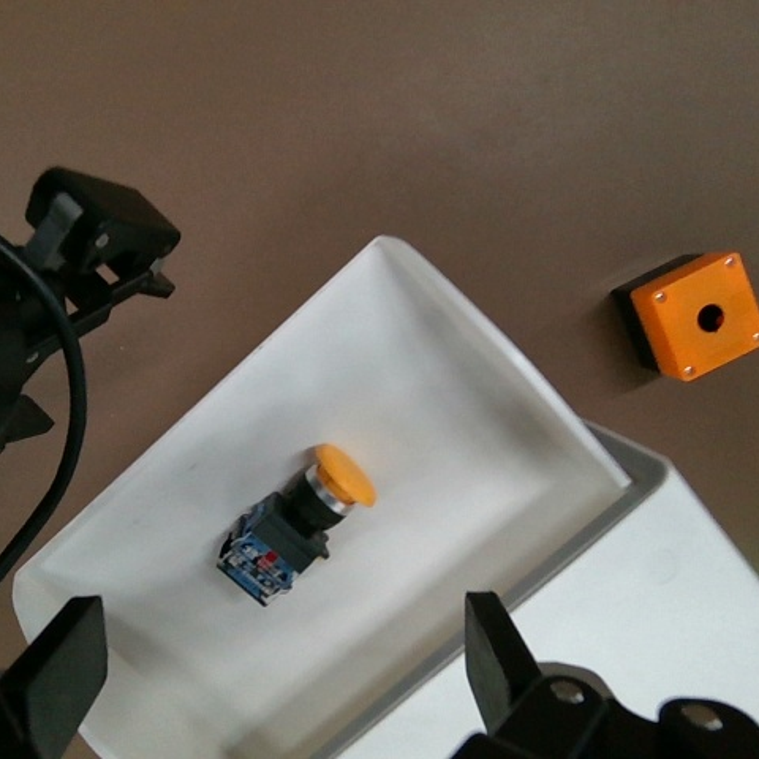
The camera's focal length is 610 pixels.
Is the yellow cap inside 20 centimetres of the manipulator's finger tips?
Yes.
